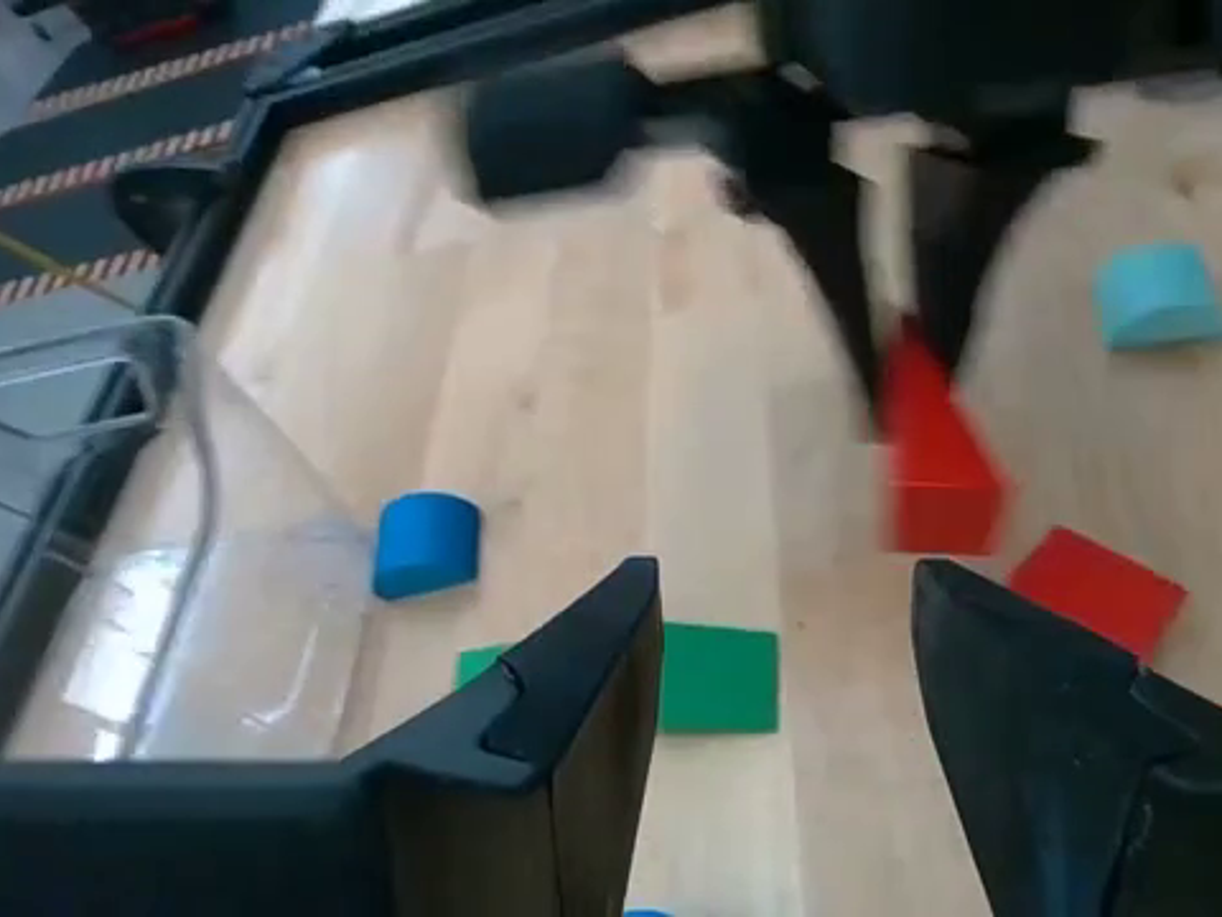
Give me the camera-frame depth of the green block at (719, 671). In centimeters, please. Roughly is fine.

Approximately 24 cm

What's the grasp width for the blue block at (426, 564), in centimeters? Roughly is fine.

Approximately 3 cm

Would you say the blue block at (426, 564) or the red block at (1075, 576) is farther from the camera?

The blue block

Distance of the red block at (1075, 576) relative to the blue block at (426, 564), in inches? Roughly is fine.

Approximately 8 in

